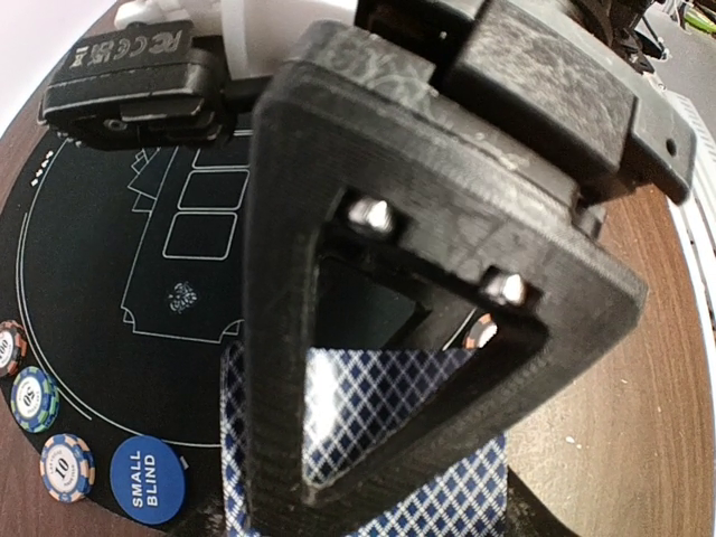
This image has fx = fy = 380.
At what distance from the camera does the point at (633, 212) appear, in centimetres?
I'd estimate 23.2 cm.

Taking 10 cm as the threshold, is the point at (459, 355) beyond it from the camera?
nope

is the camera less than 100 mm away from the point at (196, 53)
yep

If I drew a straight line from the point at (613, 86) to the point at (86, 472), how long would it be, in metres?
Just about 0.256 m.

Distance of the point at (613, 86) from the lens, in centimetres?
Close to 4.1 cm.

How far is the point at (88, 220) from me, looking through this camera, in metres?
The depth is 0.224 m.

